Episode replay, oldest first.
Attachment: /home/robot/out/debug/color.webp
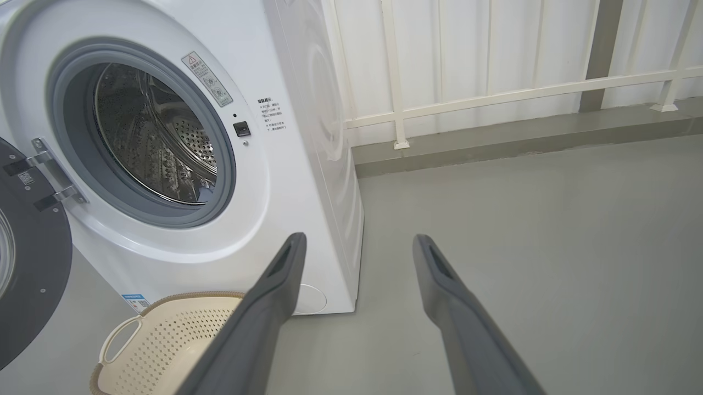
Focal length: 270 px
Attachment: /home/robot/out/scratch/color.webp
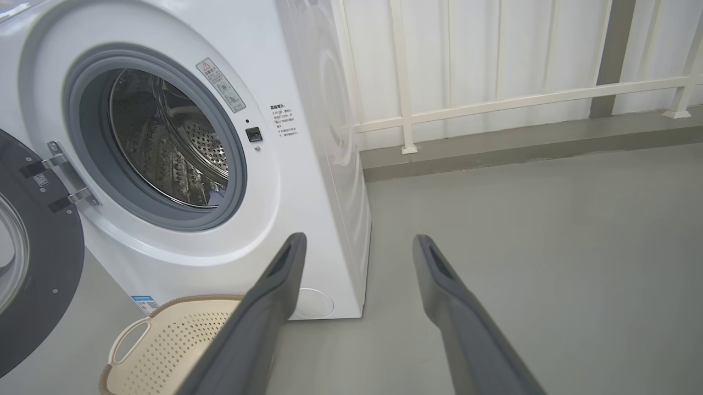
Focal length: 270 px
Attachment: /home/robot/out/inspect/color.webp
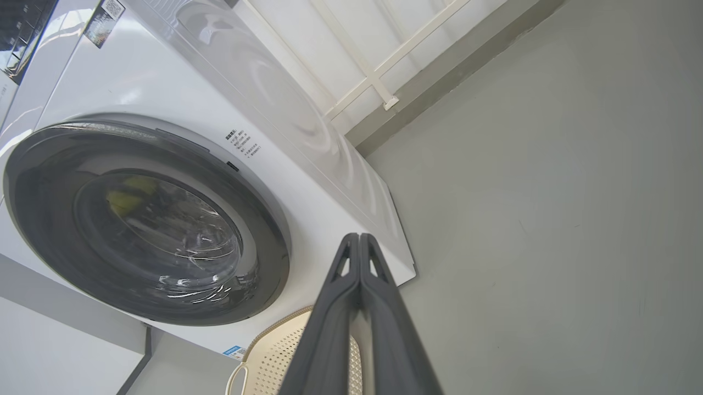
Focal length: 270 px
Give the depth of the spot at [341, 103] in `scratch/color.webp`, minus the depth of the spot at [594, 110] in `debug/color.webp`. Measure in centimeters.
-55.1

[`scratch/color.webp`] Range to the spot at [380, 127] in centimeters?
113.2

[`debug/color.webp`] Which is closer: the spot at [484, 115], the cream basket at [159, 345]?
cream basket at [159, 345]

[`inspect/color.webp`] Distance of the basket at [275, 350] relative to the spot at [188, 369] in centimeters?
67.9

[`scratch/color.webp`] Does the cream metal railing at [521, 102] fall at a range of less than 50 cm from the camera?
No.

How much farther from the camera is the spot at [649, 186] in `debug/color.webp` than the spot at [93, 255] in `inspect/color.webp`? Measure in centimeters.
25.9

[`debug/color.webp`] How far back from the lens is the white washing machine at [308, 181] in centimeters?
42.2

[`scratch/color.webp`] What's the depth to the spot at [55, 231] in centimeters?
44.5

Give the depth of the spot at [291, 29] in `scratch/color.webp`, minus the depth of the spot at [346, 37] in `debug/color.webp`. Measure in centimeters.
-67.4

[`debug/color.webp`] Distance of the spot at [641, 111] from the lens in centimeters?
105.7

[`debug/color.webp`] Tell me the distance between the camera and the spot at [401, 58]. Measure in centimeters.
105.7

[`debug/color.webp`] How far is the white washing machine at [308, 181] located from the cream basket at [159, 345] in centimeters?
51.6

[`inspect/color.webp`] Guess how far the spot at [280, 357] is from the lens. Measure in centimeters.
65.0

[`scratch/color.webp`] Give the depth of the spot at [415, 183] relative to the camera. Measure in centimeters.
112.1

